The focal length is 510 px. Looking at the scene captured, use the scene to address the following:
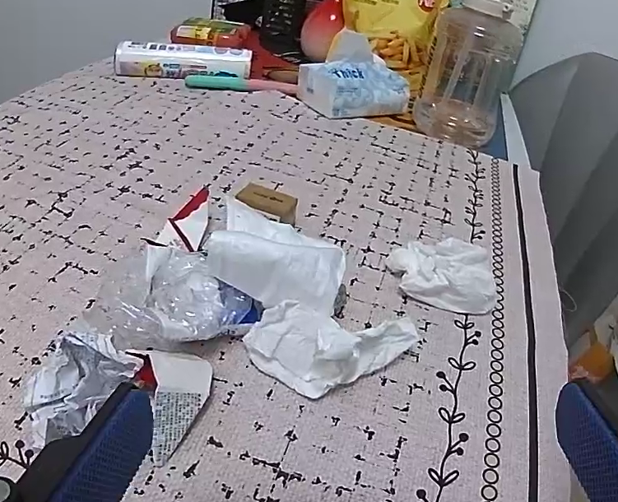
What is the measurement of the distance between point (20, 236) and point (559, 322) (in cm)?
45.7

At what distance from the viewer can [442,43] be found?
611 mm

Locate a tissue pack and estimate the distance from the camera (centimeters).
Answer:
[354,88], 63.7 centimeters

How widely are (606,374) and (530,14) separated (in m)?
0.877

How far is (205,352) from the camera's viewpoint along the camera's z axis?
312mm

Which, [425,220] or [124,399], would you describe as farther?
[425,220]

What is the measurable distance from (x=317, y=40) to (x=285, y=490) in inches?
29.97

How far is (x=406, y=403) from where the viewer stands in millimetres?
302

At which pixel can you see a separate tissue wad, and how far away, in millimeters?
(444, 273), 368 millimeters

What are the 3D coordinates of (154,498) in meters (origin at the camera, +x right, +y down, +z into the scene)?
(-0.080, 0.124, 0.227)

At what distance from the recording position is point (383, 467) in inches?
10.35

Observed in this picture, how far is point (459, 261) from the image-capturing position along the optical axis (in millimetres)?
364

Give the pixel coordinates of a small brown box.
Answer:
(267, 203)

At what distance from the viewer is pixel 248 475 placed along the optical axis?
0.815ft

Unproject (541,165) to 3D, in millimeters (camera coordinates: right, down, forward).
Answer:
(474, -177, 953)

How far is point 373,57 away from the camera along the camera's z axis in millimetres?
686

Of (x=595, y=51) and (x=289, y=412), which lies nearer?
(x=289, y=412)

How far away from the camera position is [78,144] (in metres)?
0.502

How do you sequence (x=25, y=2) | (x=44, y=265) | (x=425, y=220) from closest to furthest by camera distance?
(x=44, y=265) < (x=425, y=220) < (x=25, y=2)

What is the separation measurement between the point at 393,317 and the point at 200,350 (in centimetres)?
14.2

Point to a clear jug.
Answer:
[469,72]
